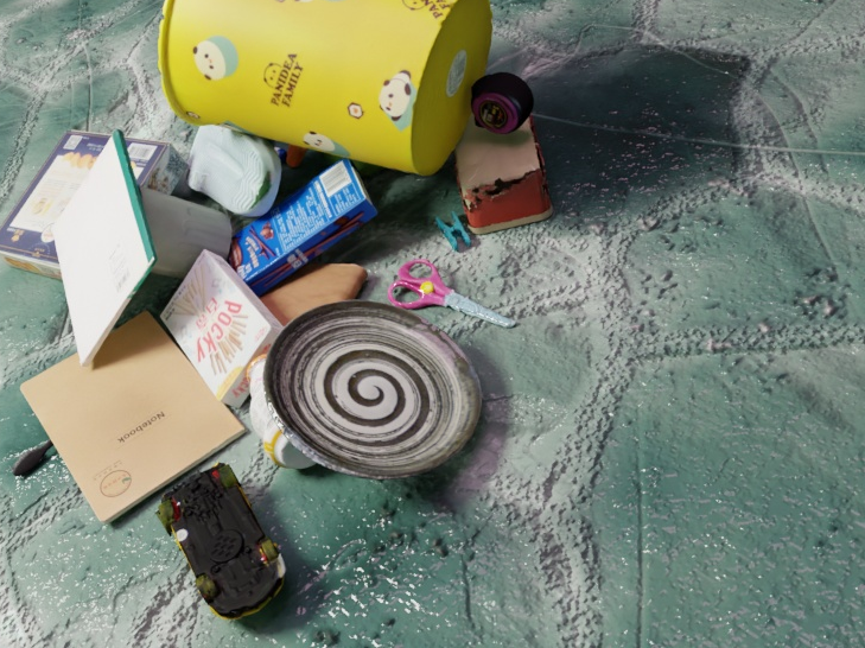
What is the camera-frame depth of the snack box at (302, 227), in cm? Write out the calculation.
Opposite edges: (238, 272), (363, 182)
Real size parallel to the image plane ≈ 15.4 cm
Size in pixels = √((363 − 238)² + (272 − 182)²) = 154 px
Focal length ≈ 1090 px
Depth = focal length × real size / size in pixels = 1090 × 15.4 / 154 = 109.0 cm
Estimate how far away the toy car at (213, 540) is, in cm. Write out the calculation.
Opposite edges: (185, 479), (260, 610)
Real size parallel to the image plane ≈ 11.8 cm
Size in pixels = √((260 − 185)² + (610 − 479)²) = 151 px
Depth = focal length × real size / size in pixels = 1090 × 11.8 / 151 = 85.2 cm
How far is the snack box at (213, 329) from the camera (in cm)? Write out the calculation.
Opposite edges: (168, 302), (248, 392)
Real size parallel to the image plane ≈ 11.5 cm
Size in pixels = √((248 − 168)² + (392 − 302)²) = 120 px
Depth = focal length × real size / size in pixels = 1090 × 11.5 / 120 = 104.5 cm
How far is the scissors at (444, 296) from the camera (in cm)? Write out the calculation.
Opposite edges: (388, 298), (516, 321)
Real size parallel to the image plane ≈ 11.9 cm
Size in pixels = √((516 − 388)² + (321 − 298)²) = 130 px
Depth = focal length × real size / size in pixels = 1090 × 11.9 / 130 = 99.8 cm
